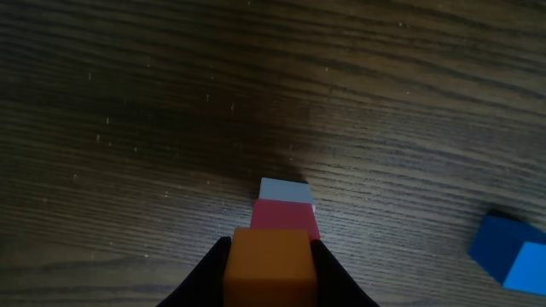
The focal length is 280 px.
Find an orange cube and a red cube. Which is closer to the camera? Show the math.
Orange cube: at (268, 265), depth ≈ 7.9 cm
Red cube: at (285, 214), depth ≈ 11.3 cm
Comparison: 7.9 < 11.3
Answer: orange cube
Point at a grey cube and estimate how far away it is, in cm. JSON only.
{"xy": [287, 190], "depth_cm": 13.8}
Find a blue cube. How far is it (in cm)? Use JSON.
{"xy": [514, 248], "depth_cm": 13.0}
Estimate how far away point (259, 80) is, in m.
0.136
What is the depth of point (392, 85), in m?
0.135
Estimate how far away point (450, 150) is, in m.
0.142
